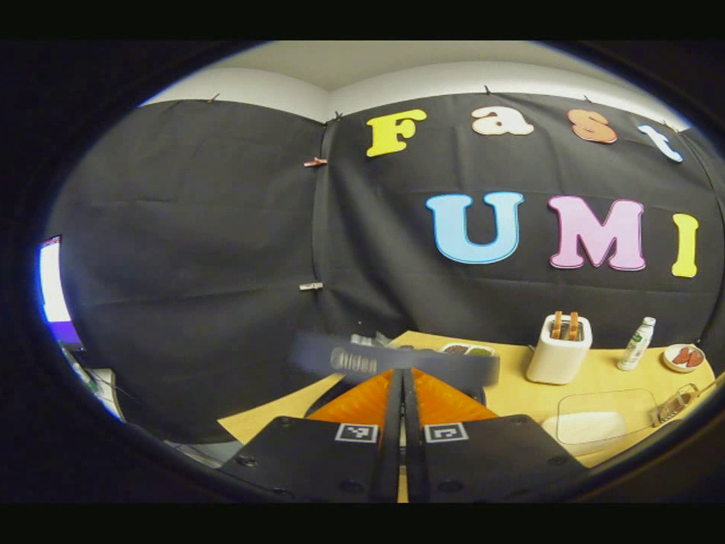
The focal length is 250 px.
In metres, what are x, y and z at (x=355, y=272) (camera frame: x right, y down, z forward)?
(-0.033, 0.002, 1.078)

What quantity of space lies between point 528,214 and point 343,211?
2.462 feet

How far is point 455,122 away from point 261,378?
1.47 m

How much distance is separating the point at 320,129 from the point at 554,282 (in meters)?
1.33

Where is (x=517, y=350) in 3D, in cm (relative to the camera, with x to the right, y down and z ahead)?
(50.9, 30.4, 64.3)

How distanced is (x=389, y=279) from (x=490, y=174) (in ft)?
1.96

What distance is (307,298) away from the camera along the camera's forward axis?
114.3 cm

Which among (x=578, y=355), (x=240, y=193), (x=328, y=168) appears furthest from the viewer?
(x=328, y=168)

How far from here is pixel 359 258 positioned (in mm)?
1038

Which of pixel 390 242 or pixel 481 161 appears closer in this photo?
pixel 481 161

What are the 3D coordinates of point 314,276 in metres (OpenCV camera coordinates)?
(-0.236, 0.022, 1.165)

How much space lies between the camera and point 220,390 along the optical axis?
2.626ft

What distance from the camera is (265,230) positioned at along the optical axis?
0.96 meters

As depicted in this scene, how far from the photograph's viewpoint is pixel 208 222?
77.4 cm

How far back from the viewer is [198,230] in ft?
2.46

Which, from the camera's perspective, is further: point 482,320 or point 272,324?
point 272,324

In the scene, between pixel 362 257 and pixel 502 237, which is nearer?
pixel 502 237

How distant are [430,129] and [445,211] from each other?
0.39 m

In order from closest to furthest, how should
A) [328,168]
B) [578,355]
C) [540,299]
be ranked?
[578,355]
[540,299]
[328,168]

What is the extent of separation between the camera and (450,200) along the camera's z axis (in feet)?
2.48

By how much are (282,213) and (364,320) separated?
26.65 inches

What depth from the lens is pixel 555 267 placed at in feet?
2.00

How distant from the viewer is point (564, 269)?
1.932ft
